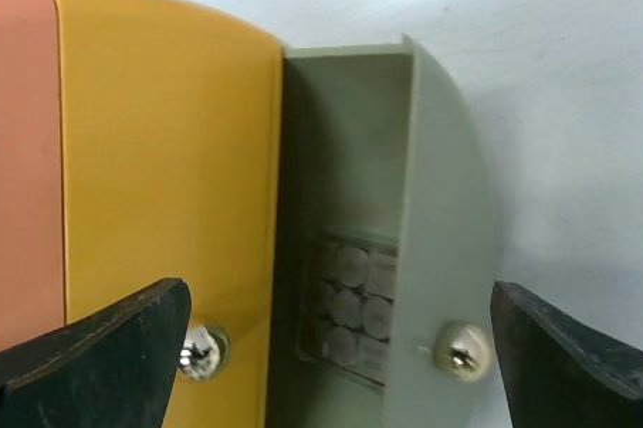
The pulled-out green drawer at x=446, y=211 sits 0.195 meters from the camera.
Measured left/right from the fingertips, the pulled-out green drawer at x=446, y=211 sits 0.036 meters to the right.
